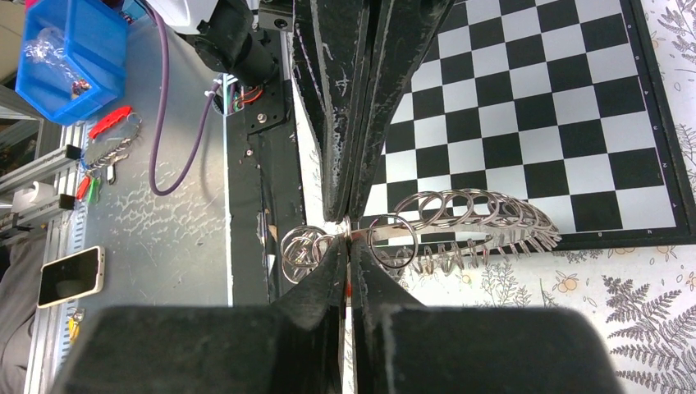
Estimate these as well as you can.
Which object lies further away from the lens, the blue bin seen at 70,57 or the point at 535,340? blue bin seen at 70,57
Give me the depth of the point at 591,279. In inches, please. Round it. 13
Find the distance between the phone seen at 72,275 and the camera. In inches, please. Round it. 24
Range to the point at 34,368? In inches, please. Round it. 24
Please report the distance between the lens and the point at 341,45. In inches, please. Round it. 4
